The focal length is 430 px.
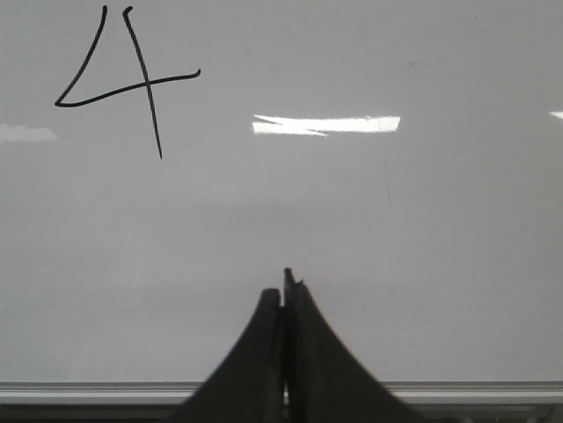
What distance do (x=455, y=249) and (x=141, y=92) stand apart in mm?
271

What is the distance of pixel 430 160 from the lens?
33.1 centimetres

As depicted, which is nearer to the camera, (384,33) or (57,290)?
(384,33)

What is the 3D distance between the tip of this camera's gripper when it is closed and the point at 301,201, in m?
0.23

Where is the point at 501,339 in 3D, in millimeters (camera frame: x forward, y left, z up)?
(340, -173, -107)

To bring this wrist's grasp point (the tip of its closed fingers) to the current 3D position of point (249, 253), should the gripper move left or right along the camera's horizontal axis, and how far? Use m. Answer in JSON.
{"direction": "left", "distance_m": 0.026}

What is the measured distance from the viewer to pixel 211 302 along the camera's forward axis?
0.35m

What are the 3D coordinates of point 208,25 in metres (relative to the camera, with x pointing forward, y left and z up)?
(0.329, 0.053, 0.132)

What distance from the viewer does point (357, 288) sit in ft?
1.12

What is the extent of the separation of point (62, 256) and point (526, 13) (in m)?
0.40

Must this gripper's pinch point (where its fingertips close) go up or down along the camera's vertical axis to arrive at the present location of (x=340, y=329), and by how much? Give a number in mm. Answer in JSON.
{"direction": "down", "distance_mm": 69}

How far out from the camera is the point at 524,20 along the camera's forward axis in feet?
1.05

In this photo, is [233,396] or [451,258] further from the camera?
[451,258]

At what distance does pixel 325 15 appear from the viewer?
1.067 feet

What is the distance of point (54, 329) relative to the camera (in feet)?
1.17

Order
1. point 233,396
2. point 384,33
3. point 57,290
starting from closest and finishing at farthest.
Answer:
point 233,396 → point 384,33 → point 57,290

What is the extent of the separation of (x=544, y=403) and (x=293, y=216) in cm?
24.4

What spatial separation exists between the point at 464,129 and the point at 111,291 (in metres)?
0.30

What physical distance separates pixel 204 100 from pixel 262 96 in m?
0.04

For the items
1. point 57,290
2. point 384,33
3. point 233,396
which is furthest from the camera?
point 57,290

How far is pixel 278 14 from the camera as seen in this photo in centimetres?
32.7

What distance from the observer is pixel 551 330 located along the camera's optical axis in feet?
1.11

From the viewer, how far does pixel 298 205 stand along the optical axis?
339 millimetres

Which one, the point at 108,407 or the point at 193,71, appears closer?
the point at 193,71

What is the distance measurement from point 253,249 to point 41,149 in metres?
0.18

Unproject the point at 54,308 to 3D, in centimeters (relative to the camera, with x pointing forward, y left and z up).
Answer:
(35.5, 18.2, -8.7)

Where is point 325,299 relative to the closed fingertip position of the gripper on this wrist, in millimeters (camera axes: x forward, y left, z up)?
(227, -34, -45)
